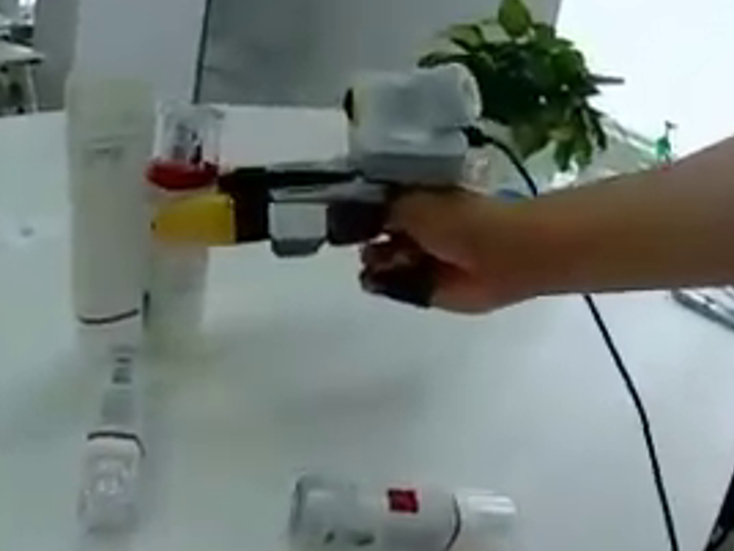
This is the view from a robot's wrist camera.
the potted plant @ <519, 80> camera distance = 96.1 centimetres
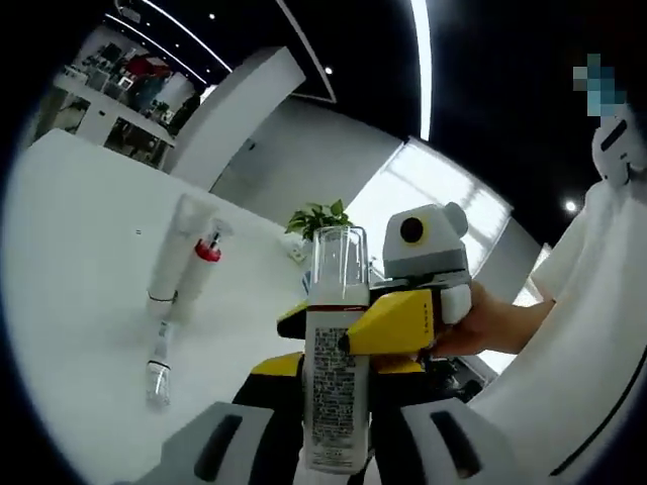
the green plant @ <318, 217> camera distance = 108.3 centimetres
